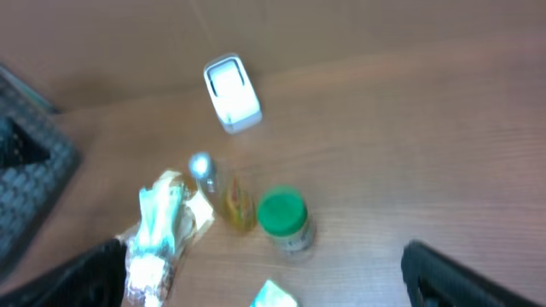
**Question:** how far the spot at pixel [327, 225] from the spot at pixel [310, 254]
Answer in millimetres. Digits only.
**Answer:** 50

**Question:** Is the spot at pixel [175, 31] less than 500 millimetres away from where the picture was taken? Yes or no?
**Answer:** No

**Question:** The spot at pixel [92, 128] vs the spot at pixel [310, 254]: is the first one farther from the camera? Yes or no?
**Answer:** Yes

